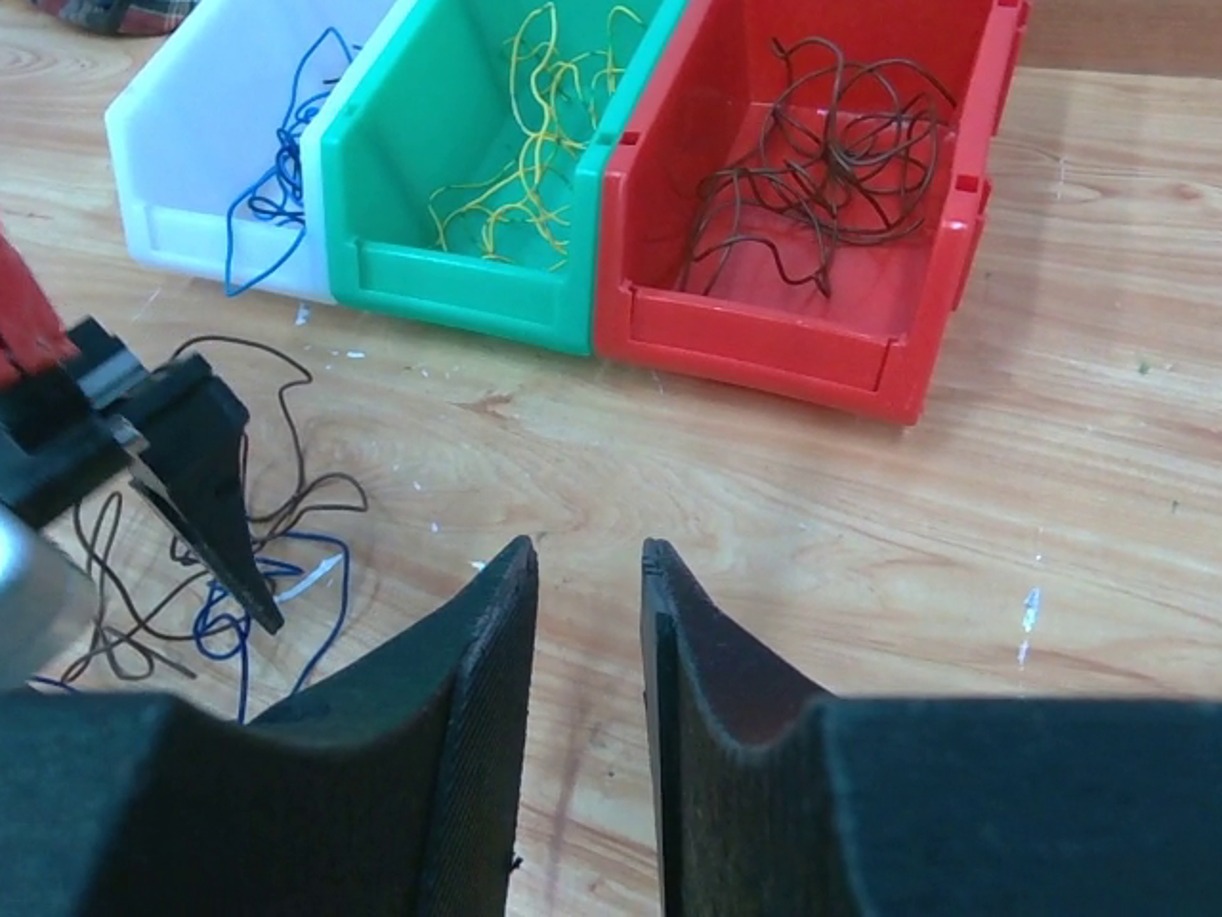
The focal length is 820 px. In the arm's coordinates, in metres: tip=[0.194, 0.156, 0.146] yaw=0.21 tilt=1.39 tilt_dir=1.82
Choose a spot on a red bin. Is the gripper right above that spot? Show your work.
Red bin: at (831, 344)
Going straight down, the gripper lands at: (687, 721)
Offset right in the picture ~ 0.058 m
Offset up in the picture ~ 0.110 m
Picture right, in the arm's axes = (cos(yaw), sin(yaw)) = (cos(0.21), sin(0.21)) = (0.978, 0.208)
Picture up, in the arm's axes = (-sin(yaw), cos(yaw)) = (-0.208, 0.978)
Move = offset right * picture right + offset up * picture up = 0.058 * (0.978, 0.208) + 0.110 * (-0.208, 0.978) = (0.034, 0.120) m
Target = tip + move = (0.194, 0.156) + (0.034, 0.120) = (0.228, 0.276) m
Length of the move = sqrt(0.034**2 + 0.120**2) = 0.125 m
Lined up (within 0.02 m)? 0.125 >= 0.02, so no
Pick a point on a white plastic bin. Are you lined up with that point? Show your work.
White plastic bin: at (195, 113)
Going straight down, the gripper lands at: (687, 721)
Offset right in the picture ~ -0.218 m
Offset up in the picture ~ 0.274 m
Picture right, in the arm's axes = (cos(yaw), sin(yaw)) = (cos(0.21), sin(0.21)) = (0.978, 0.208)
Picture up, in the arm's axes = (-sin(yaw), cos(yaw)) = (-0.208, 0.978)
Move = offset right * picture right + offset up * picture up = -0.218 * (0.978, 0.208) + 0.274 * (-0.208, 0.978) = (-0.270, 0.223) m
Target = tip + move = (0.194, 0.156) + (-0.270, 0.223) = (-0.076, 0.379) m
Length of the move = sqrt((-0.270)**2 + 0.223**2) = 0.350 m
Lined up (within 0.02 m)? 0.350 >= 0.02, so no
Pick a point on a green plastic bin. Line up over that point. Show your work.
Green plastic bin: at (426, 134)
Going straight down, the gripper lands at: (687, 721)
Offset right in the picture ~ -0.101 m
Offset up in the picture ~ 0.245 m
Picture right, in the arm's axes = (cos(yaw), sin(yaw)) = (cos(0.21), sin(0.21)) = (0.978, 0.208)
Picture up, in the arm's axes = (-sin(yaw), cos(yaw)) = (-0.208, 0.978)
Move = offset right * picture right + offset up * picture up = -0.101 * (0.978, 0.208) + 0.245 * (-0.208, 0.978) = (-0.150, 0.219) m
Target = tip + move = (0.194, 0.156) + (-0.150, 0.219) = (0.044, 0.375) m
Length of the move = sqrt((-0.150)**2 + 0.219**2) = 0.265 m
Lined up before moving (within 0.02 m)? 0.265 >= 0.02, so no
